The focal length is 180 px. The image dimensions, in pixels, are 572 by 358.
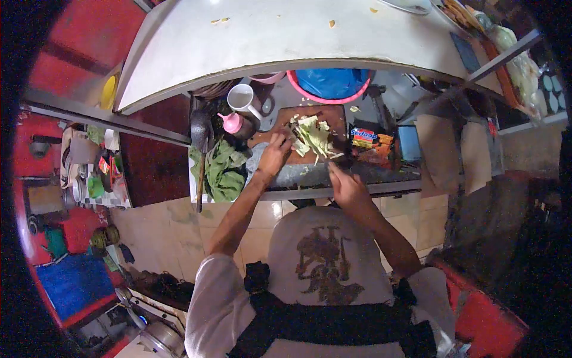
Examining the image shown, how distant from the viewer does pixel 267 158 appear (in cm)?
49.1

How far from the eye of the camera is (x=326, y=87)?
1.469 ft

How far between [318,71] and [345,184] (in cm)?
29.5

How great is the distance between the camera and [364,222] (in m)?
0.38

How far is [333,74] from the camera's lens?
42.6 cm

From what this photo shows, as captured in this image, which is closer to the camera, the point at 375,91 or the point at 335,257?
the point at 335,257

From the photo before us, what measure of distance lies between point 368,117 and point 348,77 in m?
0.16

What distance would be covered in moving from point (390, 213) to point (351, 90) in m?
1.16

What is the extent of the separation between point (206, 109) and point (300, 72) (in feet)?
1.10

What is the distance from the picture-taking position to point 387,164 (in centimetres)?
49.9

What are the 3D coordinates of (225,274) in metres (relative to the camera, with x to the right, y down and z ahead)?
(-0.126, 0.187, 0.288)

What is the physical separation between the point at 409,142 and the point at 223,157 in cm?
59.2

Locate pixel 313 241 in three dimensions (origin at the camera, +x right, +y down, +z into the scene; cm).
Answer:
(4.4, 15.2, 39.1)

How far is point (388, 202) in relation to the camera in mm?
1279

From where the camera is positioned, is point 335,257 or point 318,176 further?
point 318,176

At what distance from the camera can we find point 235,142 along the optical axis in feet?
1.74

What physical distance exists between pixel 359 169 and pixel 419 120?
300 millimetres

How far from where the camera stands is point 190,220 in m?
1.50

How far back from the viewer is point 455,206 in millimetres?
1274

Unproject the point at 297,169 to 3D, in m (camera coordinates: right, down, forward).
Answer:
(0.011, -0.011, 0.554)
